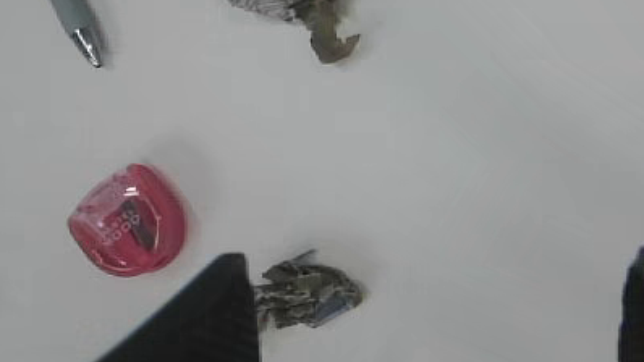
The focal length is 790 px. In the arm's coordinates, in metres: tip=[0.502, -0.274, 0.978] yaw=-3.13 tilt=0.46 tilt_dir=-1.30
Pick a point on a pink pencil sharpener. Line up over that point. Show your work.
Pink pencil sharpener: at (127, 225)
Spot straight below the gripper: (485, 182)
Offset right in the picture ≈ -0.138 m
Offset up in the picture ≈ -0.016 m
Picture right, in the arm's axes = (cos(yaw), sin(yaw)) = (cos(-3.13), sin(-3.13)) = (-1.000, -0.012)
Picture up, in the arm's axes = (-sin(yaw), cos(yaw)) = (0.012, -1.000)
Move = offset right × picture right + offset up × picture up = -0.138 × (-1.000, -0.012) + (-0.016) × (0.012, -1.000) = (0.138, 0.018) m
New position = tip + move = (0.502, -0.274) + (0.138, 0.018) = (0.640, -0.256) m
Length of the move = √(0.138² + 0.018²) = 0.139 m
Lined up before the move (within 0.02 m)? 0.139 ≥ 0.02, so no
